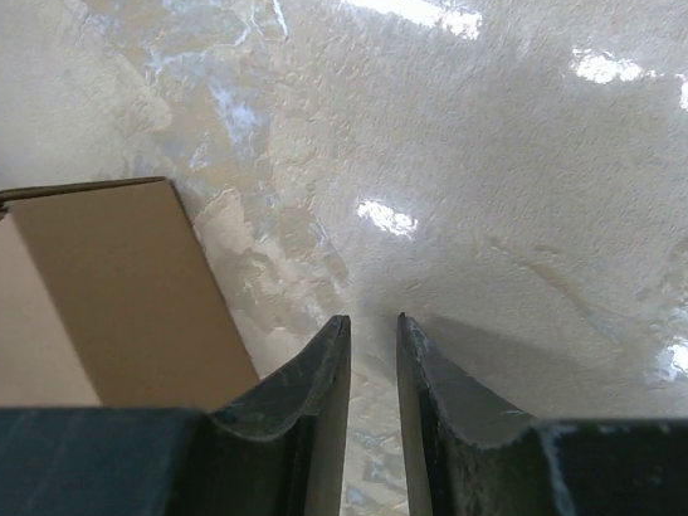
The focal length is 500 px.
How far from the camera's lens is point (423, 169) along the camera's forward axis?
0.474 ft

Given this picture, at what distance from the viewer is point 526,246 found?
0.14 metres

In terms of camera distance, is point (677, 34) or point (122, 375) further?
point (122, 375)

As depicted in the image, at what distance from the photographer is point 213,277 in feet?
0.63

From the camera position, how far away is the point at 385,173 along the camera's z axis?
0.492 ft

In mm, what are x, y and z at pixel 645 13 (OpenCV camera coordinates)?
(70, -57, 111)

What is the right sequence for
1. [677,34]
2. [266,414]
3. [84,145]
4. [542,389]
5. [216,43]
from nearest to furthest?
1. [266,414]
2. [677,34]
3. [542,389]
4. [216,43]
5. [84,145]

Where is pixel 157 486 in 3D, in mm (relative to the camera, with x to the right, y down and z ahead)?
(-12, 14, 31)

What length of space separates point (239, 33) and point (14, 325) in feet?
0.37

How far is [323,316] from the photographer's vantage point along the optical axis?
0.567 feet

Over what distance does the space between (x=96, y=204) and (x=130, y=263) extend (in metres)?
0.02

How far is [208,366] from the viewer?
175mm

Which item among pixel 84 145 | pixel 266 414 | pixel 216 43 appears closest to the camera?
pixel 266 414

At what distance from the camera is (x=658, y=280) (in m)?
0.12

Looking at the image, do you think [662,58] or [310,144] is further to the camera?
[310,144]

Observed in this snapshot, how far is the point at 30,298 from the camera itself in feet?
0.47

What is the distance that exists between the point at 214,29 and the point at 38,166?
0.376ft

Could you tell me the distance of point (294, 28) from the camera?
0.15 meters

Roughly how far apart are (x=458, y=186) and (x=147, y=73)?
122mm

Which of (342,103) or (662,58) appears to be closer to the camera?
(662,58)

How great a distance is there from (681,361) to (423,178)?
85 millimetres

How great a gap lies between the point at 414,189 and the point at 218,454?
0.394 feet

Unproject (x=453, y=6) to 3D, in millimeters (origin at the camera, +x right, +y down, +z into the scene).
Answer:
(29, -67, 130)
